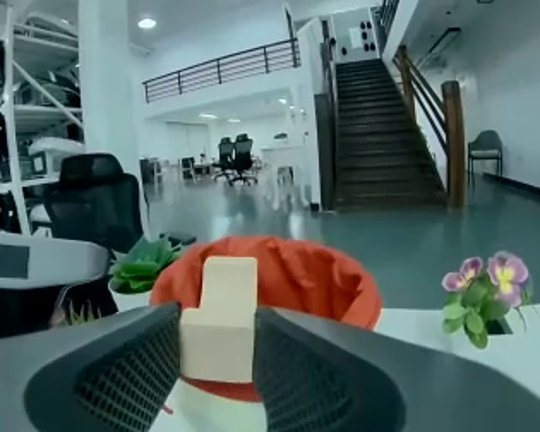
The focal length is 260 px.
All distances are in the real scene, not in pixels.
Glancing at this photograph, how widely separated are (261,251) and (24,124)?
1947 mm

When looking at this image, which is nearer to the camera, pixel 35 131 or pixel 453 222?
pixel 35 131

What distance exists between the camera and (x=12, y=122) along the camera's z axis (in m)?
0.850

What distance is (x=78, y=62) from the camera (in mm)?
1222

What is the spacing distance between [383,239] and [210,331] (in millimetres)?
2259

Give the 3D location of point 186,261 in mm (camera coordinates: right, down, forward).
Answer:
(-81, 46, 244)

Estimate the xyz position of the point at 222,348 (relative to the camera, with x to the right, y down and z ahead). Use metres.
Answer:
(-0.019, 0.059, 0.108)

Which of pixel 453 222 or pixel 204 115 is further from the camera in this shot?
pixel 204 115

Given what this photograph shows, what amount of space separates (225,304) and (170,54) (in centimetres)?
677.3

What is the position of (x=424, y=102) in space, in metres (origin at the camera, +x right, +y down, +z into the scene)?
(2.269, -1.551, 3.332)

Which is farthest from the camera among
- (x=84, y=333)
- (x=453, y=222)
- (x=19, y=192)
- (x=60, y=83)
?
(x=453, y=222)

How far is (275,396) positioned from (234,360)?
23 millimetres

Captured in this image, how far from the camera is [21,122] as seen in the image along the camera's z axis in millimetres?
1136

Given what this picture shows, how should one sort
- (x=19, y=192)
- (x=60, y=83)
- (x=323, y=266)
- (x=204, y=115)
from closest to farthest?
1. (x=323, y=266)
2. (x=19, y=192)
3. (x=60, y=83)
4. (x=204, y=115)

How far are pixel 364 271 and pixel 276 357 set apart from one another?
0.451 feet

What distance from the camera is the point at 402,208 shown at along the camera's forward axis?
2716 millimetres

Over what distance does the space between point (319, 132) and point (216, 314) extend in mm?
2747

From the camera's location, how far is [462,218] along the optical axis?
2265 millimetres

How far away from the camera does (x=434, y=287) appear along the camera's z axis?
1461 mm

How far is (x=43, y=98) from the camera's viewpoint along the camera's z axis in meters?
1.021

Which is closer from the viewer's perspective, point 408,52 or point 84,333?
point 84,333

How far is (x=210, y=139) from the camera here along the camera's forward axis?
544.4 centimetres

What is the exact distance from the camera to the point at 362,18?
4.595m
